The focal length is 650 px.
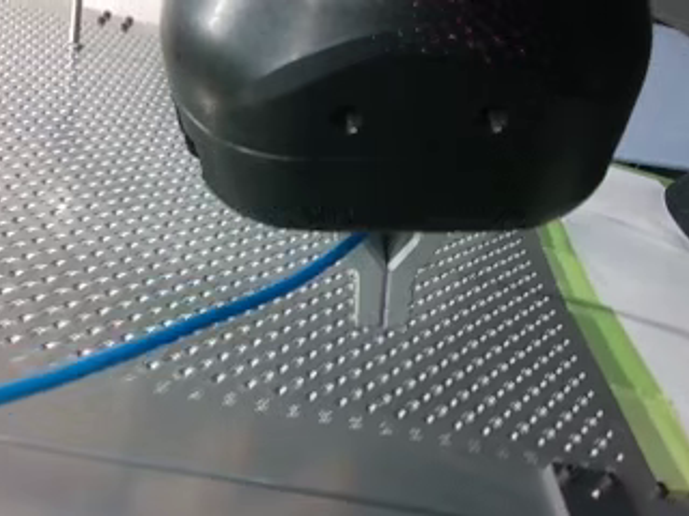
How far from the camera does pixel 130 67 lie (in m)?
0.77

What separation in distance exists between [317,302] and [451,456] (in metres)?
0.15

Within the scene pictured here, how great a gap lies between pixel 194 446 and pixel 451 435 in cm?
16.4

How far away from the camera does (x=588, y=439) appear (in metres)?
0.46

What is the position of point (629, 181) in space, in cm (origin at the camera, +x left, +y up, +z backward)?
(-42.5, 11.3, -98.9)

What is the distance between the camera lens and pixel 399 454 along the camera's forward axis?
0.39 meters

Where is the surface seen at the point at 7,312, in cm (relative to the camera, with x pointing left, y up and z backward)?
(20.4, -3.3, -39.3)

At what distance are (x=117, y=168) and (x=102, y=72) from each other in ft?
0.71

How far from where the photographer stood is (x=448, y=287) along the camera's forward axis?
0.57 meters

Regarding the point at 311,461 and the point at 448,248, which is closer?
the point at 311,461

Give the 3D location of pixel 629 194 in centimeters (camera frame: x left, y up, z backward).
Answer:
(-40.5, 9.0, -94.1)

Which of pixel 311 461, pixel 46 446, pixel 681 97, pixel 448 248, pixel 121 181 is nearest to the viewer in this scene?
pixel 46 446

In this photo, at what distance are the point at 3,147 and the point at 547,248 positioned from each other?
527 millimetres

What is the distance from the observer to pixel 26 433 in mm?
329

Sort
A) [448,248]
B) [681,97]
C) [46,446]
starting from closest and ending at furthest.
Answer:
[46,446] → [448,248] → [681,97]

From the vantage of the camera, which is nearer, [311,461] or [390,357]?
[311,461]

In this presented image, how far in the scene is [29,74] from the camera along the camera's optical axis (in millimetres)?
672

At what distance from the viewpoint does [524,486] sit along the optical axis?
40.1cm

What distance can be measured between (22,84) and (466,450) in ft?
1.78

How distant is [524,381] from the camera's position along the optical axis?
1.604 feet

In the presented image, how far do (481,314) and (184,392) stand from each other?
0.27 metres

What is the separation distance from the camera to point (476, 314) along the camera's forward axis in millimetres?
546

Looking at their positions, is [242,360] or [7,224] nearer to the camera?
[242,360]
